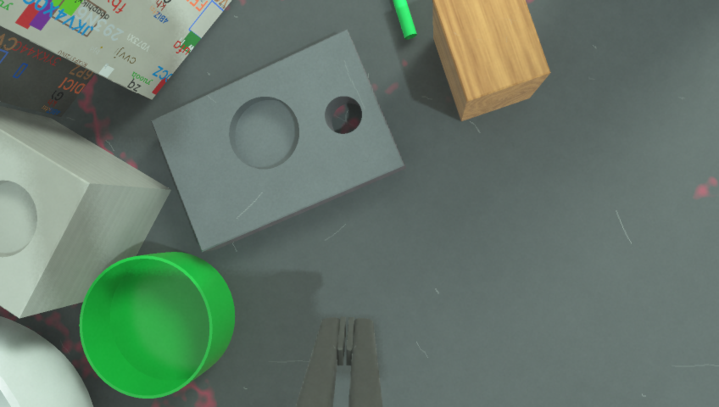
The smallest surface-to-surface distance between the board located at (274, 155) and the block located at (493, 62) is 1.0 inches.
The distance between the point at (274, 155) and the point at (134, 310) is 3.4 inches.
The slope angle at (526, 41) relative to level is 0°.
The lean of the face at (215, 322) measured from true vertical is 1°.
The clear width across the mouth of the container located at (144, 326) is 2.0 inches.
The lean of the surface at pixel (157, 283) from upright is 90°.
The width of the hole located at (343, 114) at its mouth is 0.6 inches.
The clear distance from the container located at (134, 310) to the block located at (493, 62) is 4.4 inches.
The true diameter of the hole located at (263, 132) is 1.1 inches.
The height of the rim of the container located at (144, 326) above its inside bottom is 0.7 inches.
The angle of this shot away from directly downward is 8°.
